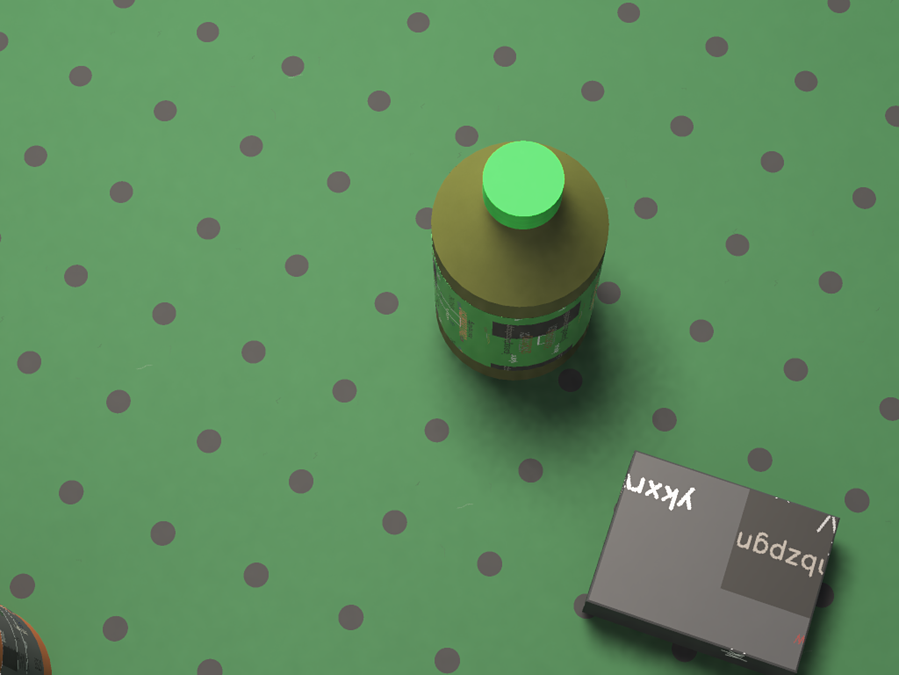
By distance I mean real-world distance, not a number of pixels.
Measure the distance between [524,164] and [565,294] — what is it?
5.9 centimetres

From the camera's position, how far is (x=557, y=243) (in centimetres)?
64.9

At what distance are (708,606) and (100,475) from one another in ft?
0.873

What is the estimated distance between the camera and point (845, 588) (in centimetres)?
72.6

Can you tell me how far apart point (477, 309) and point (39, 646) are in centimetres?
23.0

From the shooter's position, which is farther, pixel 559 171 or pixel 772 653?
pixel 772 653

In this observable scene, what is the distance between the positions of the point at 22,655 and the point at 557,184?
10.96 inches

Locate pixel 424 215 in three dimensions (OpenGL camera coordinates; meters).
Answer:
(-0.011, 0.055, -0.780)

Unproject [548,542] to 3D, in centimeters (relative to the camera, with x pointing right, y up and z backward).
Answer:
(4.2, -8.8, -73.3)

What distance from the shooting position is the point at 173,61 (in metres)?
0.805

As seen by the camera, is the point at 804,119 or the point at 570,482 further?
the point at 804,119

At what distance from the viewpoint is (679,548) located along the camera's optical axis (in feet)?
2.303

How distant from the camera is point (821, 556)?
0.700 m

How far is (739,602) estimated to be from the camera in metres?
0.695

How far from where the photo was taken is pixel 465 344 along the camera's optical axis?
28.72 inches

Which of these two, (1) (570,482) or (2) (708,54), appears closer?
(1) (570,482)

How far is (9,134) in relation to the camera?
79.4 centimetres
